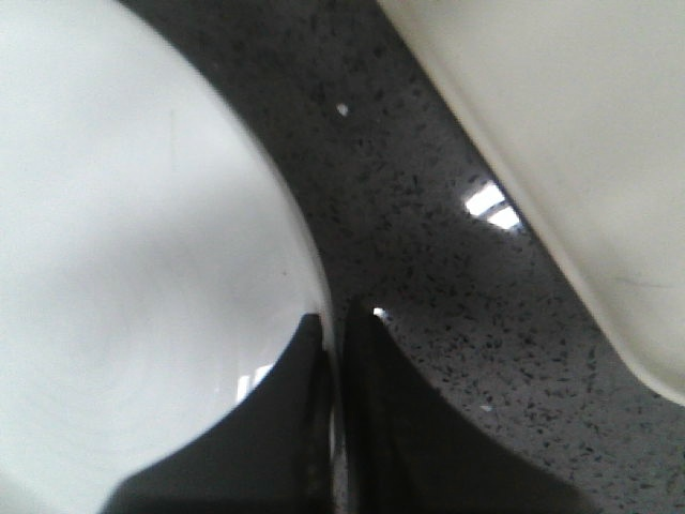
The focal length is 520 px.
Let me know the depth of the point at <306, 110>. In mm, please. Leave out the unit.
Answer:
144
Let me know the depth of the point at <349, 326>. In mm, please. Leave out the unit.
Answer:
114
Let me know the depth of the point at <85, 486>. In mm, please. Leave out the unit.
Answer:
169
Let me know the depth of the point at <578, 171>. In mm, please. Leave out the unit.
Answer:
138
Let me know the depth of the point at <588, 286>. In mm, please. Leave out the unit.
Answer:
140
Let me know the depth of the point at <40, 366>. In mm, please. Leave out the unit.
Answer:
162
